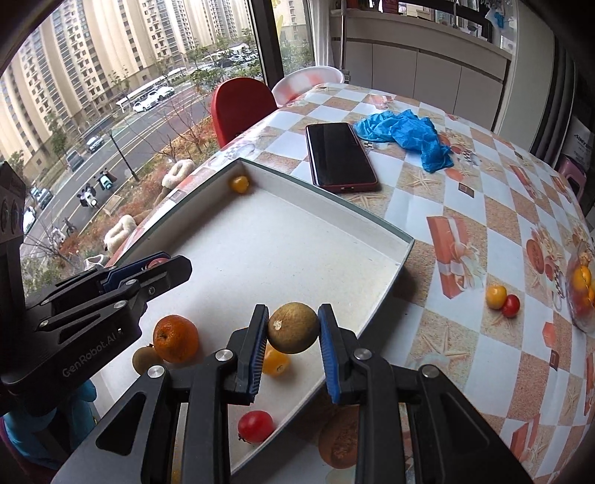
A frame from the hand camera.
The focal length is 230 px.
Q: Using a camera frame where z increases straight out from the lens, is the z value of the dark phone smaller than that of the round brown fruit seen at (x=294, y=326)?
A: no
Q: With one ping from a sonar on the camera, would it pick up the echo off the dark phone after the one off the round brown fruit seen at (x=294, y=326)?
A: yes
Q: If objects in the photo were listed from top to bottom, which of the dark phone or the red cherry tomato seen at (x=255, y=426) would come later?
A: the red cherry tomato
